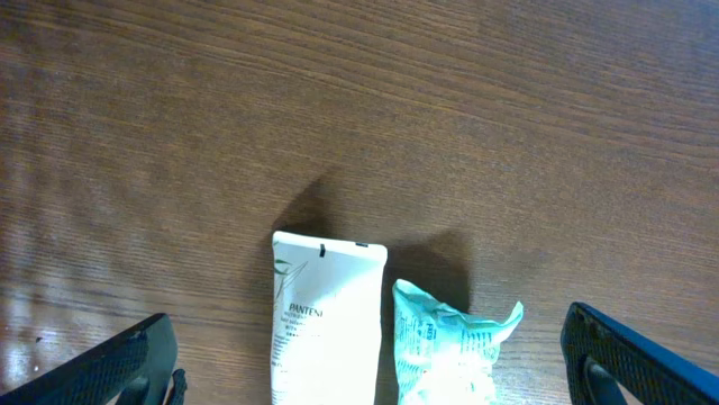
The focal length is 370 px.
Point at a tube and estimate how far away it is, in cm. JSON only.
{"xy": [328, 269], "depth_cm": 20.4}
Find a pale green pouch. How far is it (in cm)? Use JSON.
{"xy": [447, 341], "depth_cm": 20.4}
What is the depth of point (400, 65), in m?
0.23
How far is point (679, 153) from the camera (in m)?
0.25
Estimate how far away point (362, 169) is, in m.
0.23
